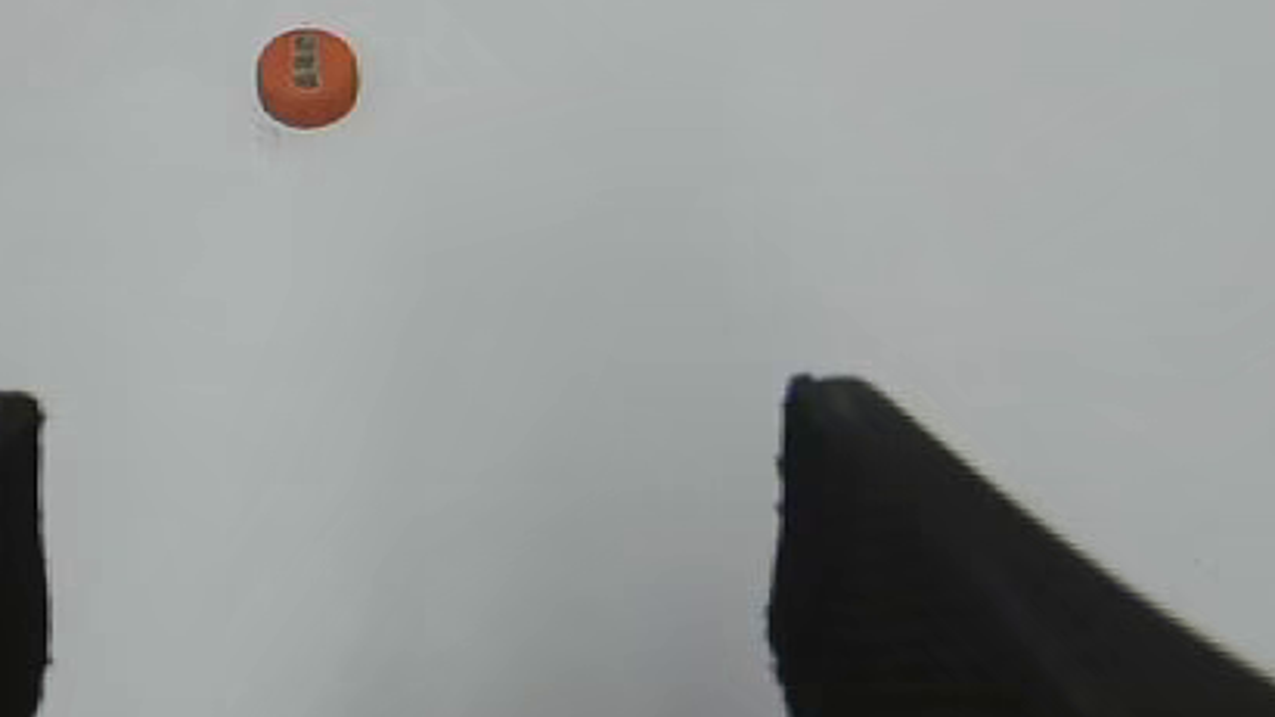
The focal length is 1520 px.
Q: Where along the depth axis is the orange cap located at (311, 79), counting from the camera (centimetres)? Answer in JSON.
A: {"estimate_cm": 42.4}
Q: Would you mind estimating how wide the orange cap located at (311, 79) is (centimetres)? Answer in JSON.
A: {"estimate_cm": 2.8}
